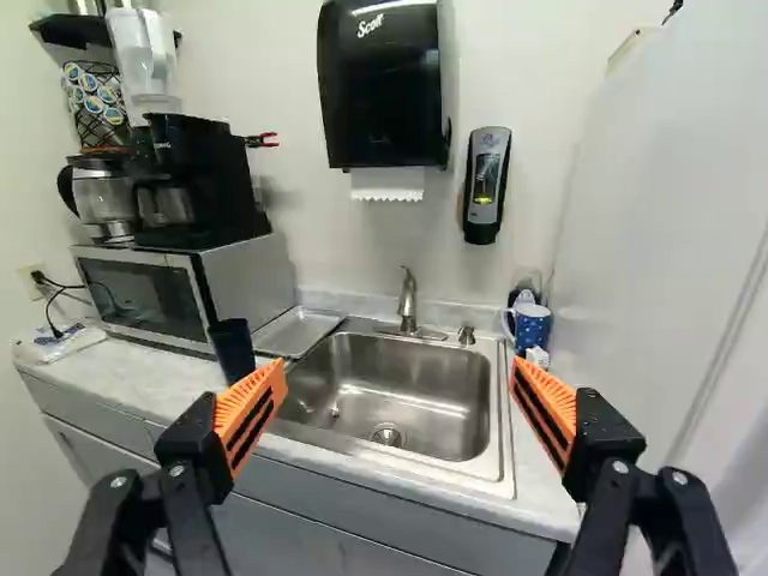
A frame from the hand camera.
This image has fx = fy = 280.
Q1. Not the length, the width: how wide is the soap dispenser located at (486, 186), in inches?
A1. About 4.1 inches

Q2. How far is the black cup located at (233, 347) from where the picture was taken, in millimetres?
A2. About 648 millimetres

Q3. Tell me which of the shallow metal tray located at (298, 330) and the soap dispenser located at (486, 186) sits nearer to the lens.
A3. The soap dispenser

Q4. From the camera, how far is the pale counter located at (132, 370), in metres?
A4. About 0.782 metres

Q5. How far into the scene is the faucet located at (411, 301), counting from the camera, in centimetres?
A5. About 90.3 centimetres

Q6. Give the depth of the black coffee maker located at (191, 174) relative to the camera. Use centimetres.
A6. About 74.5 centimetres

